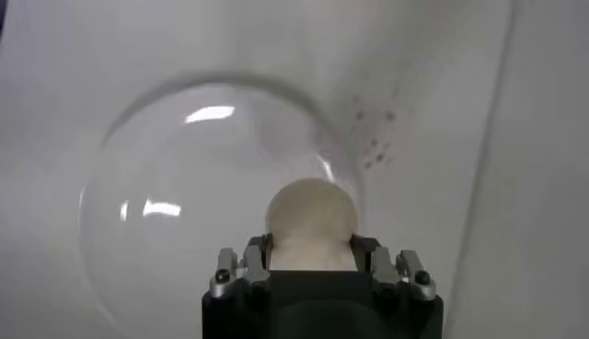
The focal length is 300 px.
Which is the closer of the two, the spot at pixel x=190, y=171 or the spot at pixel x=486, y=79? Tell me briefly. The nearer one is the spot at pixel x=190, y=171.
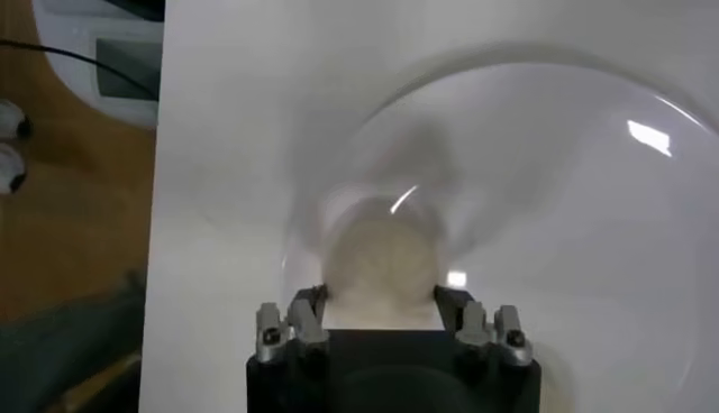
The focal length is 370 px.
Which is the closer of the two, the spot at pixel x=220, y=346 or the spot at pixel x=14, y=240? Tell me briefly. The nearer one is the spot at pixel x=220, y=346.
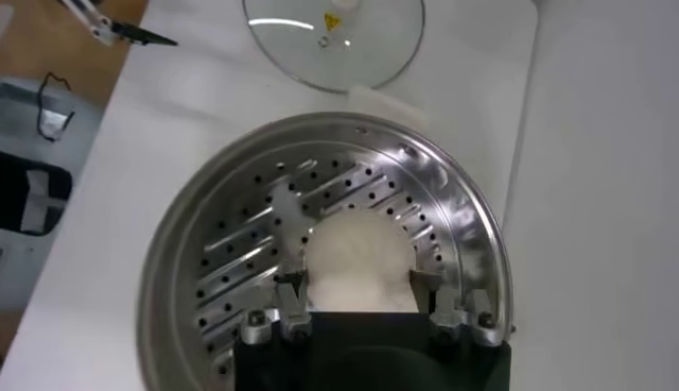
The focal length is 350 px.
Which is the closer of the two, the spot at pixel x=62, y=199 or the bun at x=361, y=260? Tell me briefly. The nearer one is the bun at x=361, y=260.
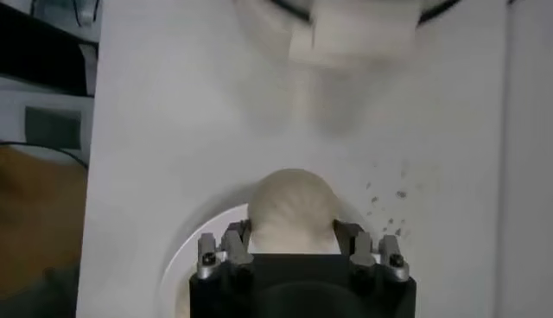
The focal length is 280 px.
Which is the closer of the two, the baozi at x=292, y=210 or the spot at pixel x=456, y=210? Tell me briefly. The nearer one is the baozi at x=292, y=210.
